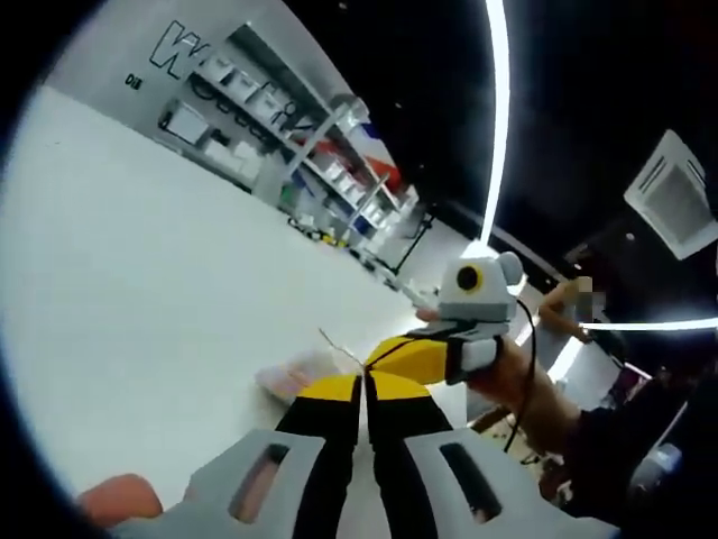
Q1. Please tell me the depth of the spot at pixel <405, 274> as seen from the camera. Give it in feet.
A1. ~18.5 feet.

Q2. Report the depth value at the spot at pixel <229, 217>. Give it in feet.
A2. ~1.7 feet.

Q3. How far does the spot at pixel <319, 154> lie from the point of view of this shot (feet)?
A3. ~8.3 feet.

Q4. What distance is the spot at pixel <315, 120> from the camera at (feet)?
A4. ~7.8 feet.

